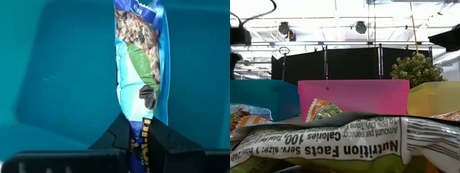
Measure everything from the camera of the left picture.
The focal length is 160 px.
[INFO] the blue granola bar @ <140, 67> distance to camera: 8.2 cm
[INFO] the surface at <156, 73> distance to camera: 8.1 cm
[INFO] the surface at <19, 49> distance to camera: 18.3 cm
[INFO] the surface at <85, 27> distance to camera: 17.7 cm
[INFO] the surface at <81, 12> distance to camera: 18.2 cm
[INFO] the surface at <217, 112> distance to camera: 13.6 cm
